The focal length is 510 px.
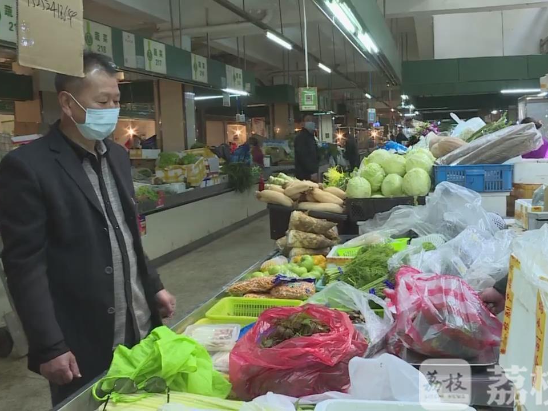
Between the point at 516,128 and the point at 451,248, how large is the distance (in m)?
1.52

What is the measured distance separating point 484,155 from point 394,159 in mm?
624

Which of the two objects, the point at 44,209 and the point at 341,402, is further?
the point at 44,209

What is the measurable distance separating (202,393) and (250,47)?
12.6m

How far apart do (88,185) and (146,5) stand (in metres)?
6.79

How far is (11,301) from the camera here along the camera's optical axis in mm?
3971

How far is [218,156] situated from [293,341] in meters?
9.37

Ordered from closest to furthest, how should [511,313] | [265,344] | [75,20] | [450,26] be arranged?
[511,313]
[265,344]
[75,20]
[450,26]

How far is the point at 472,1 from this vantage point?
8349 mm

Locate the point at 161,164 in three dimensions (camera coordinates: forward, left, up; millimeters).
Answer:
(8102, 1761, 651)

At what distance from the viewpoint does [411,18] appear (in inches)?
505

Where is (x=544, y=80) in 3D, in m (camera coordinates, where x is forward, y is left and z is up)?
(7.82, -4.23, 1.95)

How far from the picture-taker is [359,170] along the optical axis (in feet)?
12.6

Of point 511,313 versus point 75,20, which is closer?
point 511,313

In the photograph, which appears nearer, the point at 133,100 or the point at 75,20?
the point at 75,20

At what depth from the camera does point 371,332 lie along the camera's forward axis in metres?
1.65

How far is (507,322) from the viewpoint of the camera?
1.11 metres

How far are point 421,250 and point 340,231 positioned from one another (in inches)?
61.4

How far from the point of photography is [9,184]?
177cm

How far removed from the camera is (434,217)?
305cm

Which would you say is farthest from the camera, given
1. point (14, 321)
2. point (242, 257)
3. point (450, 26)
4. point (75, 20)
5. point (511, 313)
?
point (450, 26)

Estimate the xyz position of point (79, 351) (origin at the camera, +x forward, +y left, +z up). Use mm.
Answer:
(1924, 721, -544)

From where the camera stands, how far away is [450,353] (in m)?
1.51
